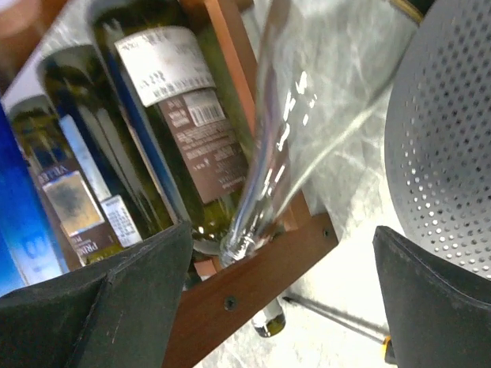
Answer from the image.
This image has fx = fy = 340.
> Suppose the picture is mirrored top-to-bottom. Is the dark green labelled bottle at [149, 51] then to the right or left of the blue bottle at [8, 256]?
right
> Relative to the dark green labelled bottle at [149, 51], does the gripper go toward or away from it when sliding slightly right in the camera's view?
away from
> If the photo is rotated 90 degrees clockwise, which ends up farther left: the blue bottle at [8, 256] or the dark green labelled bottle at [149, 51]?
the blue bottle
